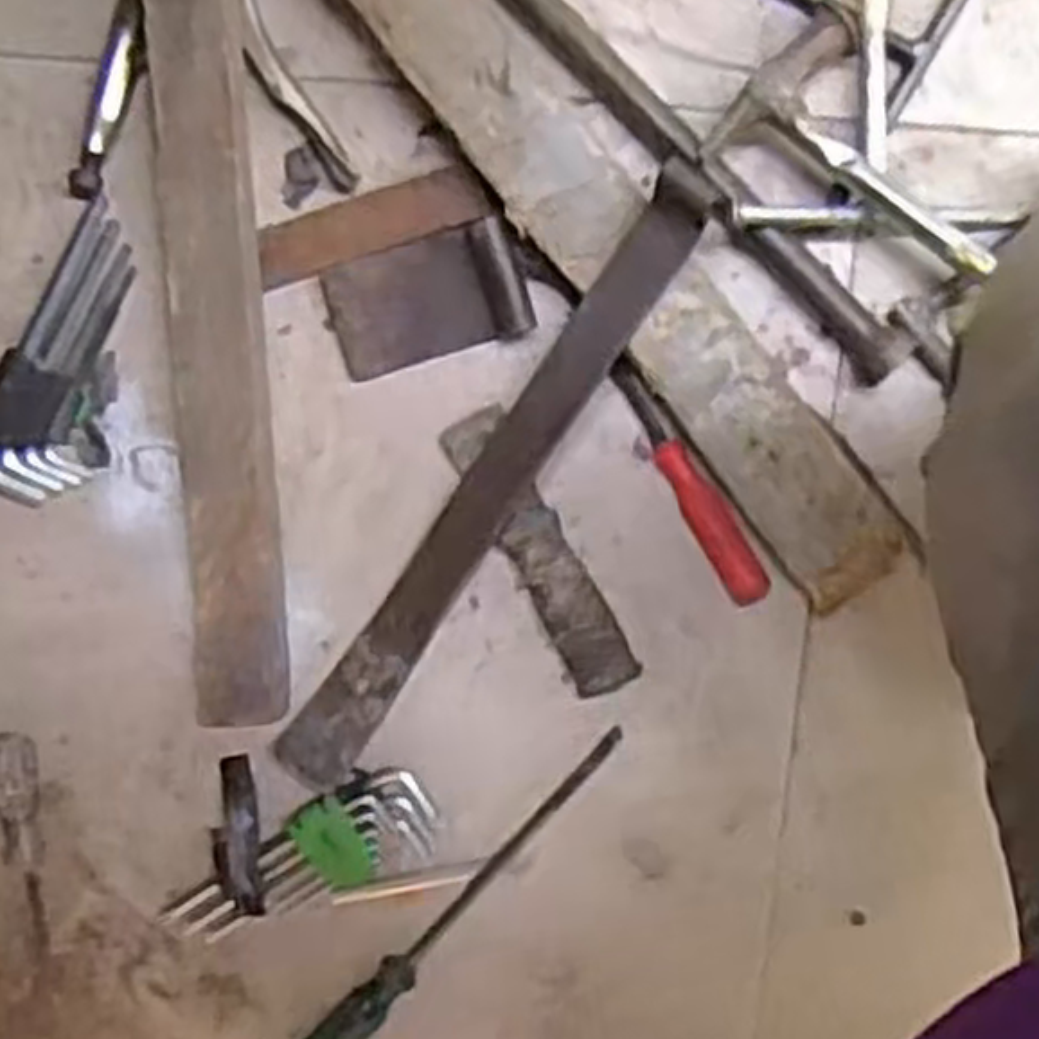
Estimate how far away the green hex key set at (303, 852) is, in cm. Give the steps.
Opposite edges: (158, 918), (434, 805)
Actual size across the view: about 16.8 cm
Size in pixels = sqrt((434 - 158)^2 + (918 - 805)^2) = 298 px
Focal length: about 1370 px
Depth = focal length * actual size / size in pixels = 1370 * 16.8 / 298 = 77.2 cm
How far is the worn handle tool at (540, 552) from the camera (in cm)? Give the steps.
Opposite edges: (464, 418), (614, 693)
Actual size across the view: about 17.0 cm
Size in pixels = sqrt((614 - 464)^2 + (693 - 418)^2) = 313 px
Depth = focal length * actual size / size in pixels = 1370 * 17.0 / 313 = 74.4 cm
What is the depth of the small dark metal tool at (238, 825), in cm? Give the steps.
Opposite edges: (233, 754), (240, 917)
Actual size across the view: about 9.2 cm
Size in pixels = sqrt((240 - 233)^2 + (917 - 754)^2) = 163 px
Depth = focal length * actual size / size in pixels = 1370 * 9.2 / 163 = 77.3 cm
